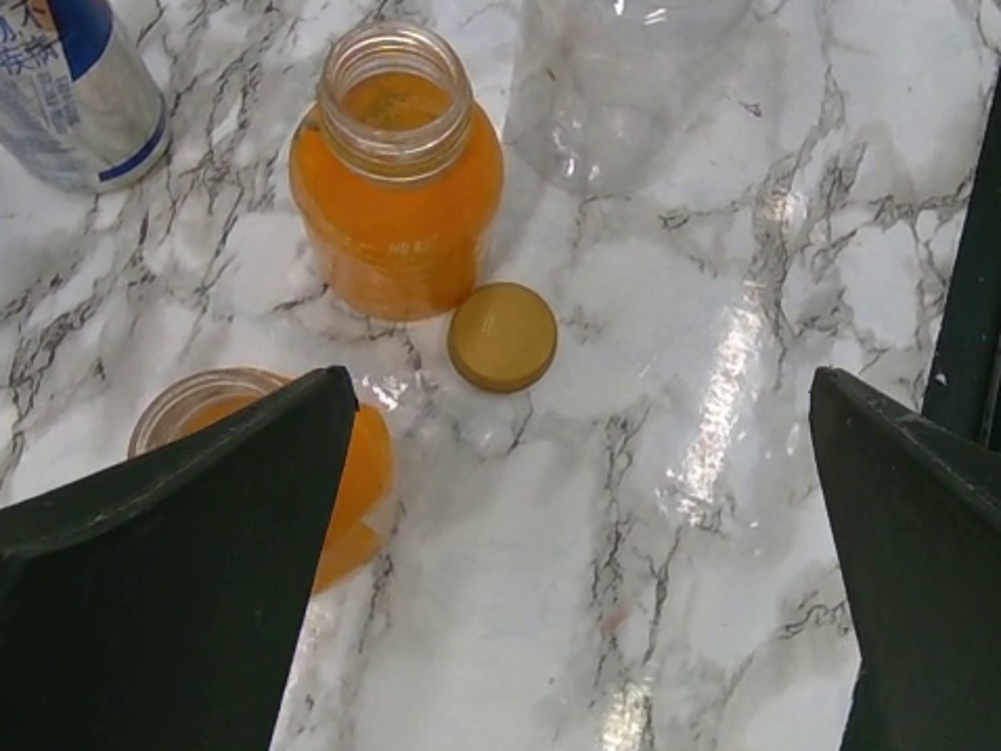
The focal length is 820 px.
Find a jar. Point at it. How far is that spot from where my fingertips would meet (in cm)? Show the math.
Where the fingertips would meet: pixel (577, 389), depth ~ 14.9 cm
Jar: pixel (394, 149), depth ~ 20.7 cm
Ahead = object depth - fingertip depth = 20.7 - 14.9 = 5.8 cm
Right of the fingertips ~ -4.9 cm
Down from the fingertips ~ -5.3 cm
Total distance = sqrt(ahead**2 + right**2 + down**2) = sqrt(5.8**2 + (-4.9)**2 + (-5.3)**2) = 9.3 cm
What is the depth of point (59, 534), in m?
0.077
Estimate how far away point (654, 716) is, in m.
0.277
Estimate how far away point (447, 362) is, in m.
0.302
